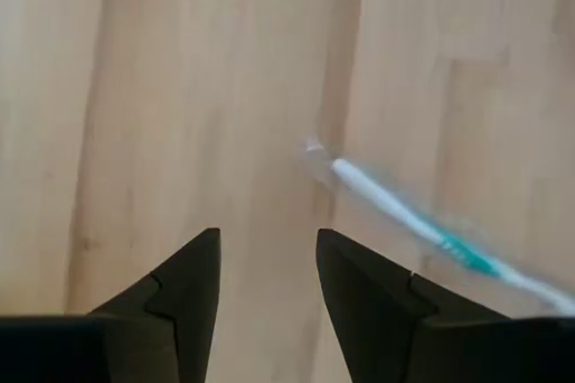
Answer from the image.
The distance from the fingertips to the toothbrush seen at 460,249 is 11.4cm.
